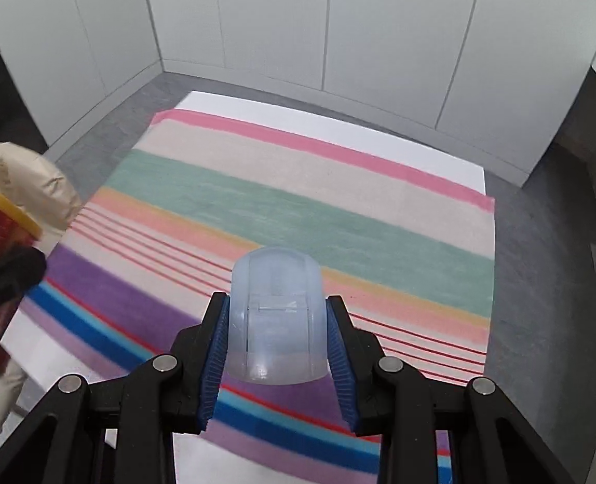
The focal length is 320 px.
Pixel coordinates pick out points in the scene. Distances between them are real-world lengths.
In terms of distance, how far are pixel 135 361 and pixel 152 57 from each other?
1357 mm

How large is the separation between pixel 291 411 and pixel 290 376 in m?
0.162

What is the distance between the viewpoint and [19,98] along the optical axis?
666 millimetres

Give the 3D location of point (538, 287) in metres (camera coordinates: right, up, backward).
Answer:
(0.776, -0.160, -0.807)

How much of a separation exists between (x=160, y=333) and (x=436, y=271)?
276mm

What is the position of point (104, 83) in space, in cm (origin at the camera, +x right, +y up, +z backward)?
(-75.4, 61.7, -96.9)

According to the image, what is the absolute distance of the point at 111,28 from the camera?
0.849 meters

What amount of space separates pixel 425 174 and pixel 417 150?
0.044 meters

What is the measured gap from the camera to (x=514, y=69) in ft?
2.383

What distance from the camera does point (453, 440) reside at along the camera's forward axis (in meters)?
0.064

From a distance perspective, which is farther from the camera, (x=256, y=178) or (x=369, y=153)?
(x=369, y=153)

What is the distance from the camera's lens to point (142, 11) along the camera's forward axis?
92.6 centimetres

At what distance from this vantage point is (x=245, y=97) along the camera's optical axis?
3.987ft

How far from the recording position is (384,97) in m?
1.068

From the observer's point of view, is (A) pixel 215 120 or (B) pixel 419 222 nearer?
(B) pixel 419 222

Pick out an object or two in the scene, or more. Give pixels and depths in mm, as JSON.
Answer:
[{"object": "pale blue cap", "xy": [274, 314], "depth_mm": 110}]

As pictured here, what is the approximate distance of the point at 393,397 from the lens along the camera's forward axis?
69 mm

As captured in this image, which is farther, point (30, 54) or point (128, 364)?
point (30, 54)
